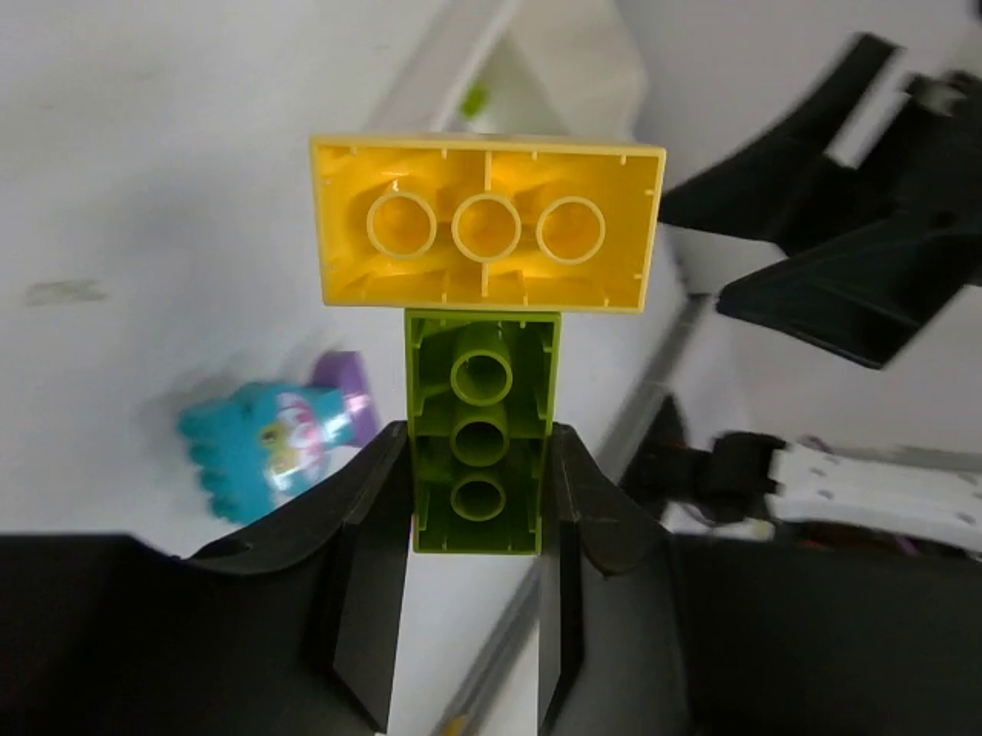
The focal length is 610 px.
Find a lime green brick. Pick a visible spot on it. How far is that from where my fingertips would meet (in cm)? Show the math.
Where the fingertips would meet: at (466, 440), depth ≈ 14.9 cm
Lime green brick: at (479, 367), depth ≈ 13.8 cm
Ahead = object depth - fingertip depth = 13.8 - 14.9 = -1.1 cm
Right of the fingertips ≈ 0.3 cm
Down from the fingertips ≈ -1.8 cm
Total distance = sqrt(ahead^2 + right^2 + down^2) = sqrt((-1.1)^2 + 0.3^2 + (-1.8)^2) = 2.1 cm
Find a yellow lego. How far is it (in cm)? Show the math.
Location: (438, 223)
Edge pixels: (317, 218), (654, 228)
Span in pixels = sqrt((654 - 317)^2 + (228 - 218)^2) = 337 px
Actual span ≈ 6.2 cm
Depth = focal length * actual span / span in pixels = 610 * 6.2 / 337 = 11.2 cm
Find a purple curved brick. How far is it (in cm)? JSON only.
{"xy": [339, 371], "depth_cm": 35.2}
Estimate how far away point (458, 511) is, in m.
0.112
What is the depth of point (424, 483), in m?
0.103
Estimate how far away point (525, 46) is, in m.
0.499
